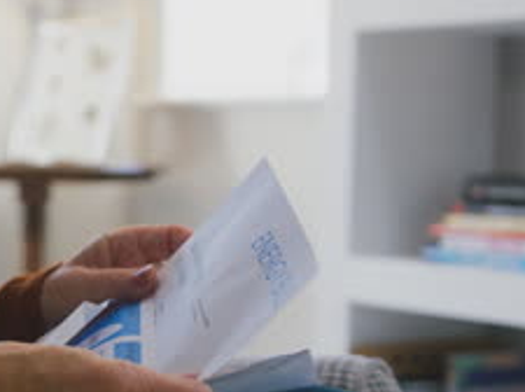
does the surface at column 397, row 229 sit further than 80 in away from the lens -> Yes.
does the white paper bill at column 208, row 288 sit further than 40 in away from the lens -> Yes.
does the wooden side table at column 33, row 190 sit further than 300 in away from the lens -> No.
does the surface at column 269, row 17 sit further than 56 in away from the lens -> Yes.
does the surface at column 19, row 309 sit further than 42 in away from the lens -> Yes.
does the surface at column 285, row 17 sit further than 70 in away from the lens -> Yes.
